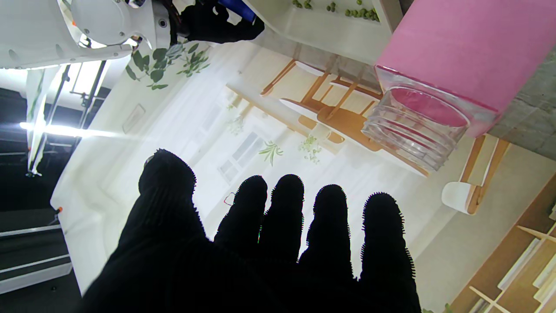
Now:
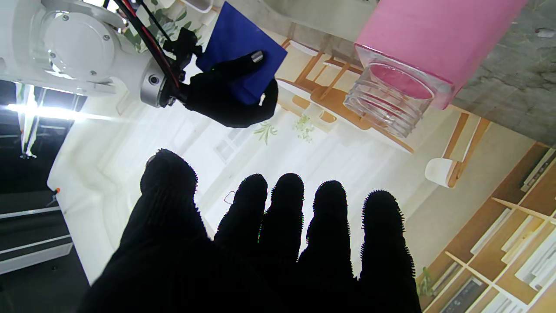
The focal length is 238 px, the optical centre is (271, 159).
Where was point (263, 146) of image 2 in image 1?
[268, 167]
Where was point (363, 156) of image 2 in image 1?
[373, 178]
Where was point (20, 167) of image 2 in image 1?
[25, 184]
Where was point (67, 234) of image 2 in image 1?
[67, 254]
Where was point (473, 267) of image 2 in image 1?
[502, 305]
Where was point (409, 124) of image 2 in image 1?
[441, 156]
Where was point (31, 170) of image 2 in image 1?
[35, 187]
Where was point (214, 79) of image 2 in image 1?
moved
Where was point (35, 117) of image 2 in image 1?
[43, 134]
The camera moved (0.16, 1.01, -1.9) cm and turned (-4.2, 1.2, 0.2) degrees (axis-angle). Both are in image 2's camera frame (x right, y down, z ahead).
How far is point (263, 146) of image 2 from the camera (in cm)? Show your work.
In image 1: (268, 167)
Lens distortion: small
With the camera's turn undone = (268, 167) rotated by (4.2, -1.2, -0.2) degrees = (263, 150)
Disparity in y = 150 - 146 = 4 px, too small to triangulate
Depth ≈ 60.9 cm
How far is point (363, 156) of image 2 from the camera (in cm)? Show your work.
In image 1: (373, 178)
Lens distortion: small
With the camera's turn undone = (373, 178) rotated by (4.2, -1.2, -0.2) degrees = (367, 160)
Disparity in x = 367 - 363 = 4 px, too small to triangulate
Depth ≈ 47.8 cm
